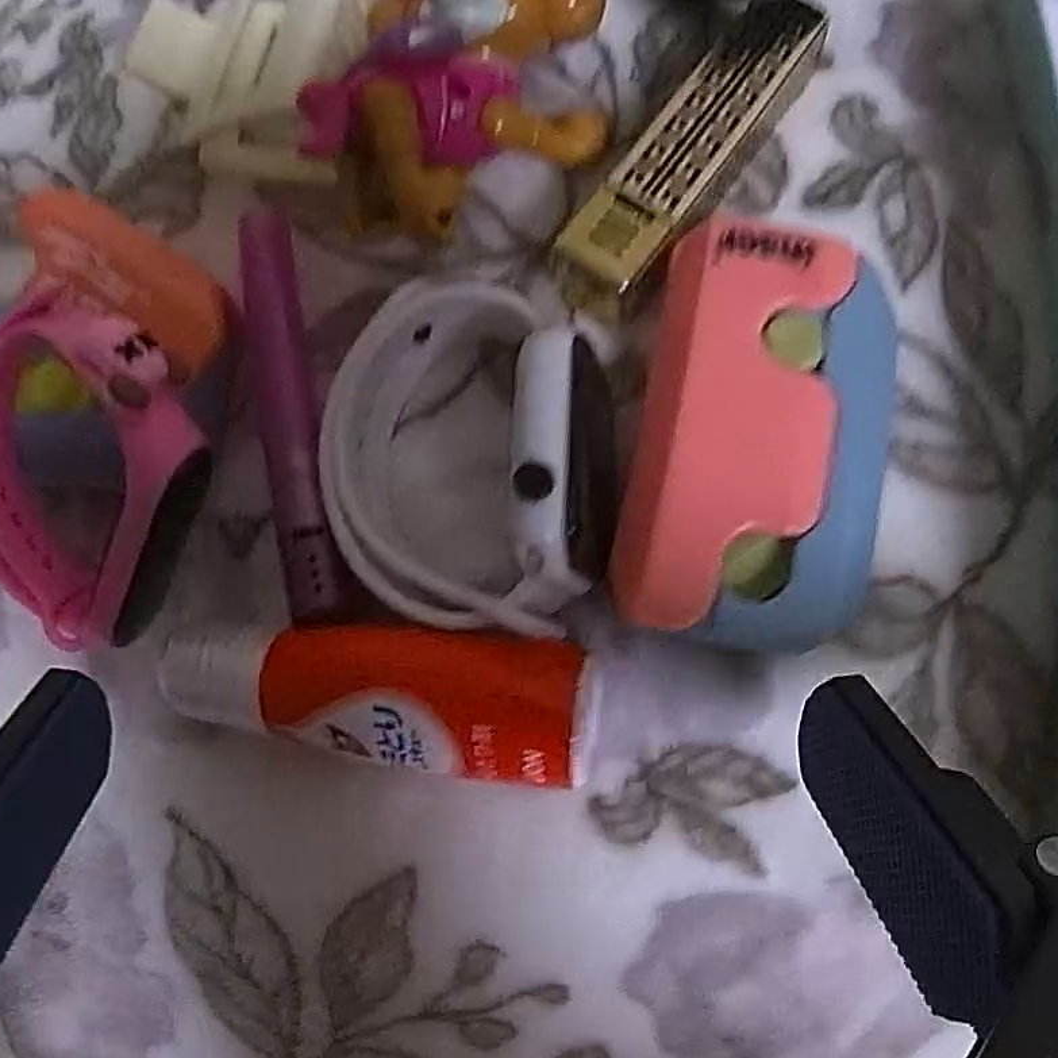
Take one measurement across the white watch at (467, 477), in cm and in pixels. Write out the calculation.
Physical span: about 5.5 cm
Edges: (453, 627), (487, 283)
Span in the image = sqrt((487 - 453)^2 + (627 - 283)^2) = 346 px
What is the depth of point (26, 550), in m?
0.144
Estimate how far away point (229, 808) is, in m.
0.138
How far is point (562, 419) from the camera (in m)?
0.114
